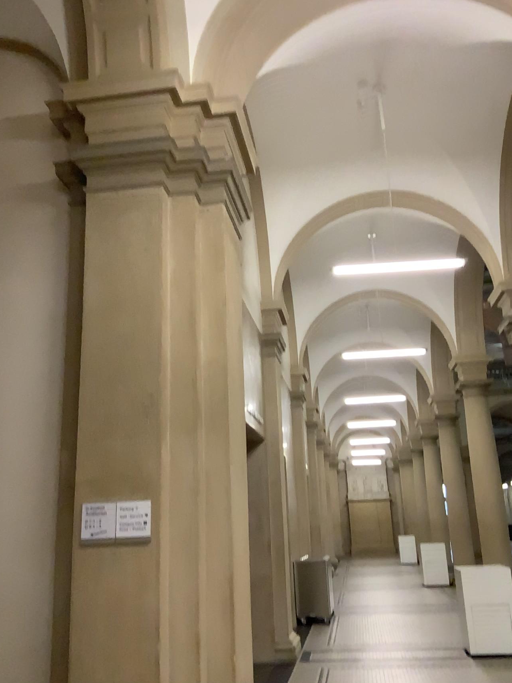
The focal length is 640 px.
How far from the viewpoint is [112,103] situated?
4.62 m

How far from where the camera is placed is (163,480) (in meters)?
3.90

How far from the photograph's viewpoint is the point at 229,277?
4.81 metres

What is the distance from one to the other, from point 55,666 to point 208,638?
890mm

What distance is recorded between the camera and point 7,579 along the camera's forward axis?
13.5 ft

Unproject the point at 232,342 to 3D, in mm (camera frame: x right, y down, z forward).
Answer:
(-175, 11, 4679)

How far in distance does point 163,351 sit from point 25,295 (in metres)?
1.25

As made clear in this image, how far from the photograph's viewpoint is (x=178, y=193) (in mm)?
4512

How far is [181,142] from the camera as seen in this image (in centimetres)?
461

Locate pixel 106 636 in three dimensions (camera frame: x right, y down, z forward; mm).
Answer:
(-853, 1681, 3664)

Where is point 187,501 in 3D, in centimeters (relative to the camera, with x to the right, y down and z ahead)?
(-43, 99, 397)

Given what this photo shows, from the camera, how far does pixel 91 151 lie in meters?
4.52

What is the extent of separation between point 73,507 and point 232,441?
3.65 ft

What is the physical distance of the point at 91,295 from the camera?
4264mm

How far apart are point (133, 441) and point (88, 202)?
1.72 metres

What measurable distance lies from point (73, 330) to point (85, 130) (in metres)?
1.45

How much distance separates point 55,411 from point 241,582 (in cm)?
168

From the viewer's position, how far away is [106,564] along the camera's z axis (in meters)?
3.78
